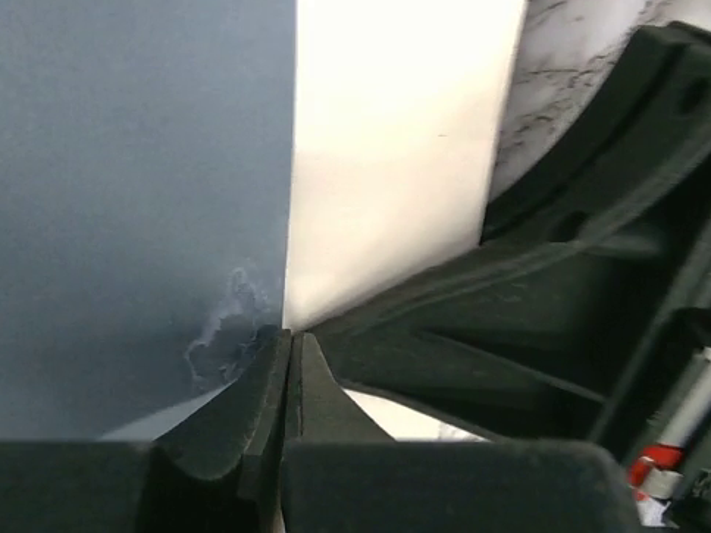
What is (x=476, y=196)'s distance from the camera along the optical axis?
16.4 centimetres

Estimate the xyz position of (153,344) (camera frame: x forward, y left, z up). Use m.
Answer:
(0.129, 0.046, -0.018)

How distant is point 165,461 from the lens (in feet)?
0.119

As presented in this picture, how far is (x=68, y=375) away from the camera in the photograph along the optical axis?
0.118 metres

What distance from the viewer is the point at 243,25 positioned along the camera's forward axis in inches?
4.27

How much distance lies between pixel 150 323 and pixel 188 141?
42 millimetres

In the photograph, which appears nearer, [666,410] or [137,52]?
[137,52]

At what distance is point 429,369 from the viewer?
0.158 meters

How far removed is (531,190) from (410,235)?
33mm

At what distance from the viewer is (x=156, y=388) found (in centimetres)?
13.5

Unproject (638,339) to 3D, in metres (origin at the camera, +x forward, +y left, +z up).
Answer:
(0.134, -0.064, -0.017)

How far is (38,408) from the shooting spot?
118 millimetres

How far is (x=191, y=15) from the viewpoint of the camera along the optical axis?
0.101 metres

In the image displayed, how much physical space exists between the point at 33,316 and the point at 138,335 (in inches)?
0.93

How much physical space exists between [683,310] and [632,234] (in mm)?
20

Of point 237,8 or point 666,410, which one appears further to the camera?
point 666,410

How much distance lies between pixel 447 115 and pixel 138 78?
78mm

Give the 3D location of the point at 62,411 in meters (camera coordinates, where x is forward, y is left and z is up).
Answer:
(0.122, 0.064, -0.032)

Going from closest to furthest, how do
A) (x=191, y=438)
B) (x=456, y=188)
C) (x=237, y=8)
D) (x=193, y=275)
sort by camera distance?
(x=191, y=438) < (x=237, y=8) < (x=193, y=275) < (x=456, y=188)

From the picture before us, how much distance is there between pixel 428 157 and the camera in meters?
0.150

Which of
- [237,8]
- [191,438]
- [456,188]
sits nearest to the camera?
[191,438]

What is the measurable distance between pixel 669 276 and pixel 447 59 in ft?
0.231

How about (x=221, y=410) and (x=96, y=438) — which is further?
(x=96, y=438)
